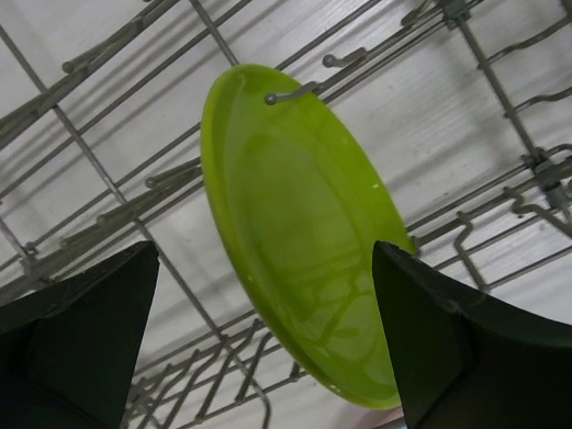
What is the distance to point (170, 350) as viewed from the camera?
33.7cm

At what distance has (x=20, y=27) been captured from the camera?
27.0cm

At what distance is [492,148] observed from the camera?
0.841 ft

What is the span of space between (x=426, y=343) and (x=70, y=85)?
27.5cm

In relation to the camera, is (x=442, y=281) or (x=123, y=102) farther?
(x=123, y=102)

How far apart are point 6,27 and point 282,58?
0.184 metres

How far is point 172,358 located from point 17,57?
0.243m

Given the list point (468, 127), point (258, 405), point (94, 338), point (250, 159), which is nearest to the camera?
point (94, 338)

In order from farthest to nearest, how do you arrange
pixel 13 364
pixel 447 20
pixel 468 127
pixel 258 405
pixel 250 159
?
pixel 258 405, pixel 468 127, pixel 447 20, pixel 250 159, pixel 13 364

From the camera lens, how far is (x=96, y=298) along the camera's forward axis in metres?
0.099

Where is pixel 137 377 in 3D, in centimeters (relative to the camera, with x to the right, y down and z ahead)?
(-12.0, 13.3, 34.9)

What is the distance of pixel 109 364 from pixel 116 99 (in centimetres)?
21.6

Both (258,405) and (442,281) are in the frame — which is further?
(258,405)

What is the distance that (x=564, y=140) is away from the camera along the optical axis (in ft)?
0.816

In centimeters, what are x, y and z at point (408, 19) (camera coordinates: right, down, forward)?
(6.9, -10.9, 23.7)

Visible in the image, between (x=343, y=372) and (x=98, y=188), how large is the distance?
225mm

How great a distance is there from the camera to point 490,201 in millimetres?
266

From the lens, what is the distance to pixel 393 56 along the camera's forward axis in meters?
0.246

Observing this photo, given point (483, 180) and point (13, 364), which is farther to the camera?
point (483, 180)

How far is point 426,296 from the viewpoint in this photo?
9.3 cm

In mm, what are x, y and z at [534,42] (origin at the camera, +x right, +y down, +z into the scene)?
(135, -94, 231)

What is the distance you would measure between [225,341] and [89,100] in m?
0.198

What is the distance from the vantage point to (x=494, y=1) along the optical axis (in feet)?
0.751
